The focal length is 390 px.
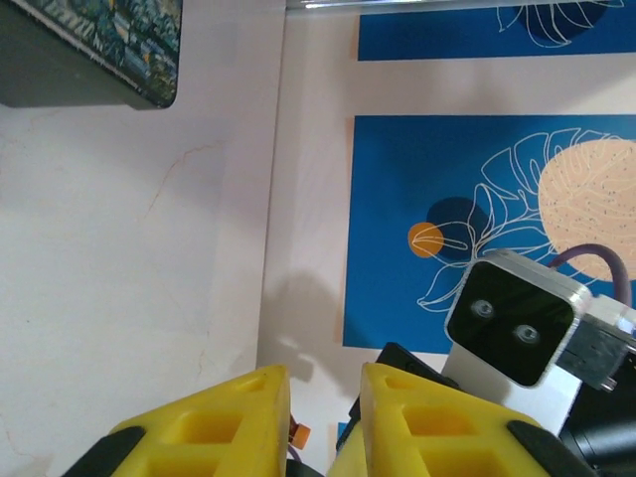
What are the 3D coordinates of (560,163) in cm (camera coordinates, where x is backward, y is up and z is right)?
(-66.4, 12.5, 41.5)

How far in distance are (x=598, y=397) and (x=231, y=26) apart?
49.6 centimetres

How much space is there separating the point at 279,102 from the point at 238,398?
73.9cm

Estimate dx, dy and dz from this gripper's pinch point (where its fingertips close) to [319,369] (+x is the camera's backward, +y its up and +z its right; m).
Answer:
(-0.574, -0.193, -0.001)

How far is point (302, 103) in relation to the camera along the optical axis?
2.445 ft

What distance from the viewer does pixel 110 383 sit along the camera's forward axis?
280mm

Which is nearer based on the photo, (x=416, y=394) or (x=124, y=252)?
(x=416, y=394)

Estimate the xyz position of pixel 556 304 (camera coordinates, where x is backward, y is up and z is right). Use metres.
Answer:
(-0.139, -0.025, 0.085)

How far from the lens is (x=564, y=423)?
19.8cm

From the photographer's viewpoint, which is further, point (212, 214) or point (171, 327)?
point (212, 214)

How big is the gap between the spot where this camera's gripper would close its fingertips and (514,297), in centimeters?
9.2

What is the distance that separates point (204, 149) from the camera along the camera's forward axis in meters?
0.409

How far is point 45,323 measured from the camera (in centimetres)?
22.3

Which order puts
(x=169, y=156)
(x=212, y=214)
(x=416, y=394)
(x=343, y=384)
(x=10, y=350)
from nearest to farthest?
(x=416, y=394), (x=10, y=350), (x=169, y=156), (x=212, y=214), (x=343, y=384)

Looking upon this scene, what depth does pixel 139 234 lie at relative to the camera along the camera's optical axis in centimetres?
30.8

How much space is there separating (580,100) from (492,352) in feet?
2.314

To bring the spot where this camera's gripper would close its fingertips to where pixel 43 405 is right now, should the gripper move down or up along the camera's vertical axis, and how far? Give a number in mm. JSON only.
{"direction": "down", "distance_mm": 63}

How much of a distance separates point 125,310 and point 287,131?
521 millimetres

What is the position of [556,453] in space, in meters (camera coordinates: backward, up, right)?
(-0.055, -0.031, 0.034)

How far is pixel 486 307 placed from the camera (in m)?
0.157

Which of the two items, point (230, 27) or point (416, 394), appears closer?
point (416, 394)

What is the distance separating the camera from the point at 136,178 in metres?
0.301

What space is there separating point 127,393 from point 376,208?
49.9 cm

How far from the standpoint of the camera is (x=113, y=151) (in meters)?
0.275

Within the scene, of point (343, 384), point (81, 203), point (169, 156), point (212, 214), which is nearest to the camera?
point (81, 203)

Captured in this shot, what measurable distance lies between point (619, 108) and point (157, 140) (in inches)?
29.36

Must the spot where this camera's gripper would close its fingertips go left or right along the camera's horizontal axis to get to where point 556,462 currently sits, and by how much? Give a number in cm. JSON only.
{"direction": "right", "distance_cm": 3.1}
